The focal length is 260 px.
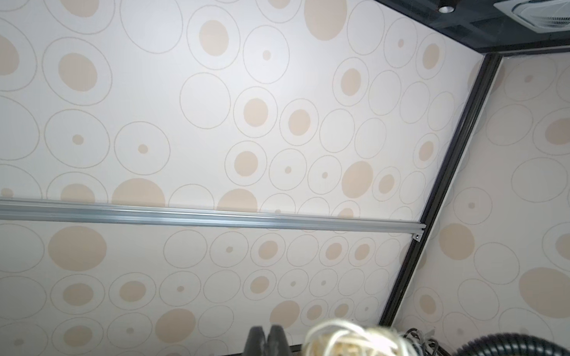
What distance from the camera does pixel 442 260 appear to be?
2.844ft

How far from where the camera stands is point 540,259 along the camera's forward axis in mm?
662

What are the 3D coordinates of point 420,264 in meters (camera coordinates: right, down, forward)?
(0.469, 0.285, 0.932)

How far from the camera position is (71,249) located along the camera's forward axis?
0.51 metres

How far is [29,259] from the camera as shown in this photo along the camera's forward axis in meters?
0.48

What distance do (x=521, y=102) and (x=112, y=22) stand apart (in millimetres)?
967

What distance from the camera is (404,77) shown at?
2.351 ft

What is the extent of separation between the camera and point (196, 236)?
621mm

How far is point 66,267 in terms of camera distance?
0.52 metres

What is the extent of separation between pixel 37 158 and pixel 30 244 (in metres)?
0.17

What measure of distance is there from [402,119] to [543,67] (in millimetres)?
335

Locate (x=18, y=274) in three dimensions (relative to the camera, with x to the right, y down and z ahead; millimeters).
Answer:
(-548, 185, 481)

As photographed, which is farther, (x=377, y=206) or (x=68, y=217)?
(x=377, y=206)

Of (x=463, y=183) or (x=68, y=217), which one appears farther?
(x=463, y=183)

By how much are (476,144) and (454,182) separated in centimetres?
12.0

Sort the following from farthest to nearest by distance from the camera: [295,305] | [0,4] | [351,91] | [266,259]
[295,305] → [266,259] → [351,91] → [0,4]

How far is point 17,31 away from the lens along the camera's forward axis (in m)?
0.39

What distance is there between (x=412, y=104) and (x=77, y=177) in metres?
0.83

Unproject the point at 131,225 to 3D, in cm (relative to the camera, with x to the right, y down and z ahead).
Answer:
(-34.4, 9.9, 54.8)

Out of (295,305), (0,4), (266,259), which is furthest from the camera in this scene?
(295,305)

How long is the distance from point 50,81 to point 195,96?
0.799 ft

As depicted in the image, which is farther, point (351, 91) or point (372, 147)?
point (372, 147)

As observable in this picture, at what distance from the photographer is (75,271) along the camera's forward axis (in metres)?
0.53
